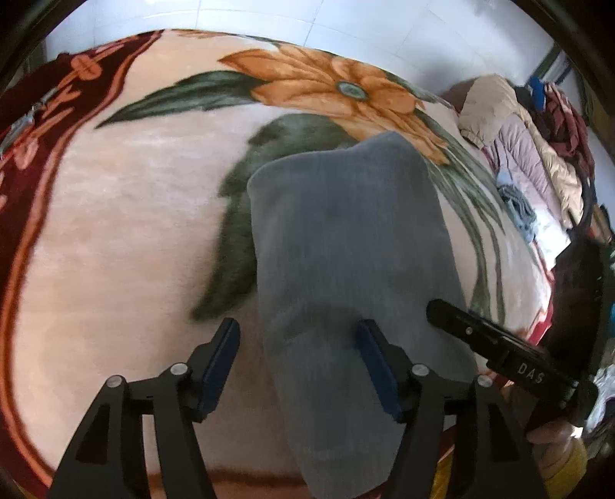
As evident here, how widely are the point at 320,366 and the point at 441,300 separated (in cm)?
9.6

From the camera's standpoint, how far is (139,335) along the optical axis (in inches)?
4.07

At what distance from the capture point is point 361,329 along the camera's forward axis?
112 millimetres

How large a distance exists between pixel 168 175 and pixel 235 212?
6.6 centimetres

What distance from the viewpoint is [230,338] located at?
0.100m

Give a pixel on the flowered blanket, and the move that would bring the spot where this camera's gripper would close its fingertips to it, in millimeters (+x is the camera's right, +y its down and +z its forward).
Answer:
(127,214), offset (-117, -68, -1)

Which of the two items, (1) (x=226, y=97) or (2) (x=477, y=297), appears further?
(1) (x=226, y=97)

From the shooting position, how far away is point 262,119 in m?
0.218

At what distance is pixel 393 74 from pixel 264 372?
2.447 feet

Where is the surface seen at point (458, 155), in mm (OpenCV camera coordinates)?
(352, -234, 387)

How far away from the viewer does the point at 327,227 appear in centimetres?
14.0

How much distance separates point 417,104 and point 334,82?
255 mm

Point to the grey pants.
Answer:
[346, 261]

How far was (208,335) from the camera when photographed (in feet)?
0.382

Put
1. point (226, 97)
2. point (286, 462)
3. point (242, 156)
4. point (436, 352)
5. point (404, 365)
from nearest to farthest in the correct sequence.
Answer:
point (404, 365) → point (286, 462) → point (436, 352) → point (242, 156) → point (226, 97)

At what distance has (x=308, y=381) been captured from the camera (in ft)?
0.362

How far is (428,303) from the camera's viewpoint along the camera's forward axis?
5.71 inches

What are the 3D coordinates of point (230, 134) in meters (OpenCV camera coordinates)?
(-0.063, -0.122, 0.194)

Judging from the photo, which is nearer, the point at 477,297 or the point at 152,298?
the point at 152,298
